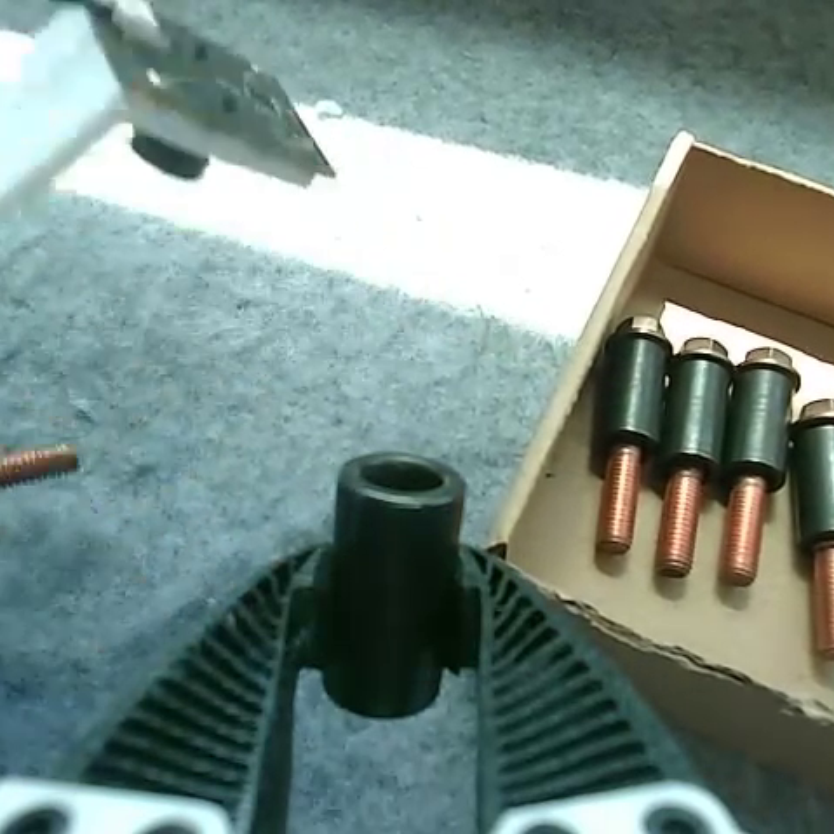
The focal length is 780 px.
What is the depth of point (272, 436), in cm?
23.1
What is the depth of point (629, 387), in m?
0.230
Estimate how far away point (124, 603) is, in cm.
20.2
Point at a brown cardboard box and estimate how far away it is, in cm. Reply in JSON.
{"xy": [760, 227], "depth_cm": 25.2}
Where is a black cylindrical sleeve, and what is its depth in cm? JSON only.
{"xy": [396, 519], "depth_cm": 11.3}
